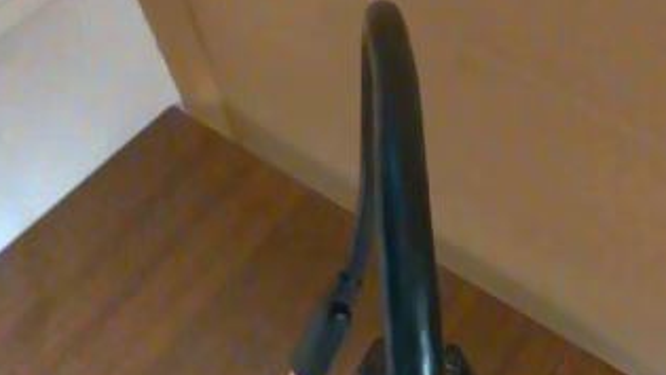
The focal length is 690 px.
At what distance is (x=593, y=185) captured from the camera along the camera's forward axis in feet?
1.04

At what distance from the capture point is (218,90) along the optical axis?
55.3 centimetres

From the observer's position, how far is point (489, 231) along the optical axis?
41.1cm

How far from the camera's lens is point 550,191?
0.34m

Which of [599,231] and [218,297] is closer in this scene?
[599,231]

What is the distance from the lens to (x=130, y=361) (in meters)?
0.46

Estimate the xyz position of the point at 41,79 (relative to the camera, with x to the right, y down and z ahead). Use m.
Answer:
(-0.189, -0.072, 0.471)

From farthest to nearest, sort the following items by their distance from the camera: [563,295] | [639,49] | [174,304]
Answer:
[174,304] → [563,295] → [639,49]

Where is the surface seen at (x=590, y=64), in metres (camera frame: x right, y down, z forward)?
(0.105, -0.050, 0.266)

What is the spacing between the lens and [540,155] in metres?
0.33

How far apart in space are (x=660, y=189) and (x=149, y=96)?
39.7 centimetres

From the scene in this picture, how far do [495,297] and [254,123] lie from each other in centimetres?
22.5

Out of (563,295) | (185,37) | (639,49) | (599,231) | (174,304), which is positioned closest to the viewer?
(639,49)

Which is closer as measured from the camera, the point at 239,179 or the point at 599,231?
the point at 599,231

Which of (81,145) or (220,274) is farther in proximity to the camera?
(81,145)

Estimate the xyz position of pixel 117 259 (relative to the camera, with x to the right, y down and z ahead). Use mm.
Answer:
(-147, 48, 503)

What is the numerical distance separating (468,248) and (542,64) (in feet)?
0.59

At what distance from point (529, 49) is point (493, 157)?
84mm

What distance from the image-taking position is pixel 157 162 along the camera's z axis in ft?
1.80

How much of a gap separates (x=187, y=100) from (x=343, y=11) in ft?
0.81

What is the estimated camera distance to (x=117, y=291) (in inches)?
19.24

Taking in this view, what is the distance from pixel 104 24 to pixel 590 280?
14.15 inches

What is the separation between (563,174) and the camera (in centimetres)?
32.6
